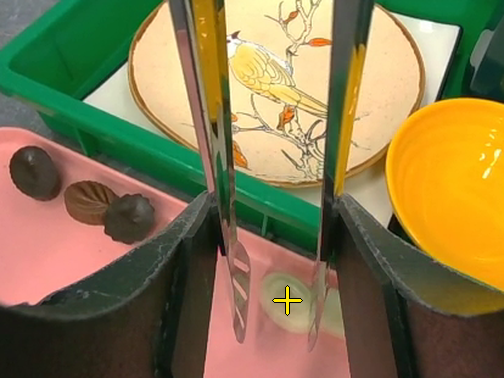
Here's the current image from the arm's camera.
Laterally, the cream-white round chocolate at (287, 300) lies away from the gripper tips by 0.005 m right.
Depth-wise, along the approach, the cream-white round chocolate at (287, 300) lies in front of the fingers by 0.019 m.
